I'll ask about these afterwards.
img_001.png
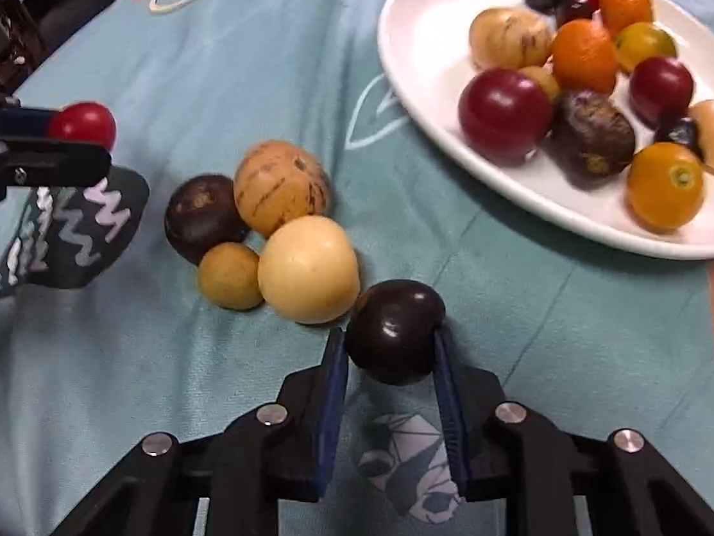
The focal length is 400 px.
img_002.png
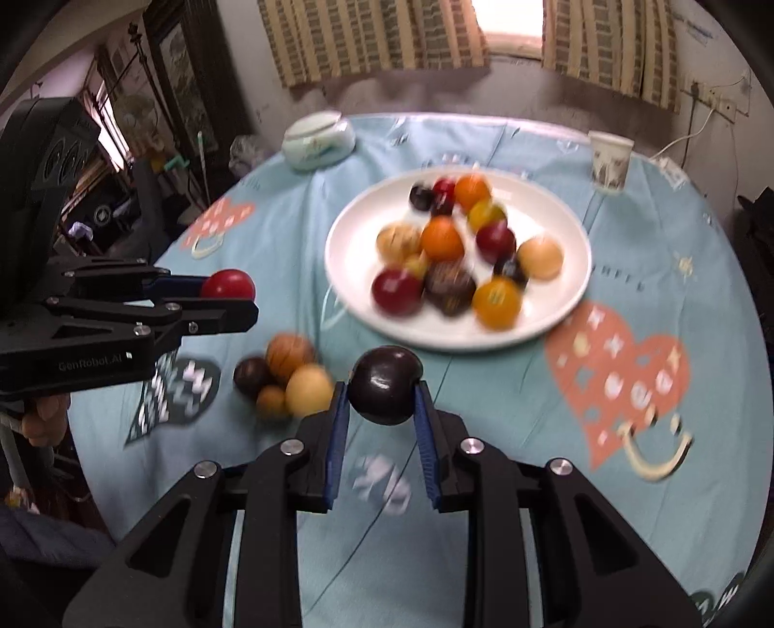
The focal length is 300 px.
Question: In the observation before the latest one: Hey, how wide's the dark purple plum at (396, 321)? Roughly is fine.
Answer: 3 centimeters

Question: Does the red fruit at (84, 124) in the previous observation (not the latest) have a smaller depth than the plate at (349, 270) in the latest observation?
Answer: Yes

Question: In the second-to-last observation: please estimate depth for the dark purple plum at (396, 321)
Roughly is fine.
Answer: 12 centimeters

